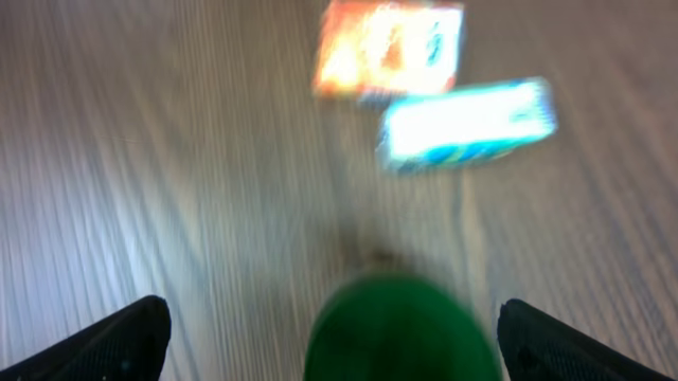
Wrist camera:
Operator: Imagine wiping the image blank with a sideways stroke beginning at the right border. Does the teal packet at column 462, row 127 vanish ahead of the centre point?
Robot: yes
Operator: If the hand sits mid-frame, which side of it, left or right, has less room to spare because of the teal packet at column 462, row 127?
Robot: right
